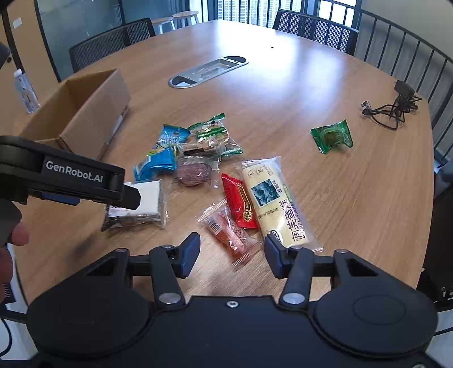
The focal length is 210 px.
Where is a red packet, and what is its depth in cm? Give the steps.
Position in the image: (239, 205)
Endpoints: (228, 204), (248, 198)
Size in the image = sqrt((248 - 228)**2 + (204 - 198)**2) = 21 px
True size ~ 2.4 cm
Depth = focal length * true size / size in the image = 210 * 2.4 / 21 = 24.0 cm
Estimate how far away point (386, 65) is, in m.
1.017
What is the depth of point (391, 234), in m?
0.226
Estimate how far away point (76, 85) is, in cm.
31.6
